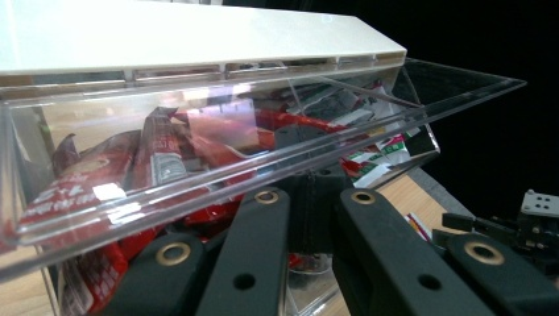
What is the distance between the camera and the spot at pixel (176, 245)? 0.062 metres
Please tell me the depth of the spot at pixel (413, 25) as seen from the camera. 0.989 metres
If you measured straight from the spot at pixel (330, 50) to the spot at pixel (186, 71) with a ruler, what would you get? 0.103 metres
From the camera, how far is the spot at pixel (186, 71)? 0.127 metres
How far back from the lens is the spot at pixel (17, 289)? 0.254 metres
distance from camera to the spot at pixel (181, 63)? 0.127 metres
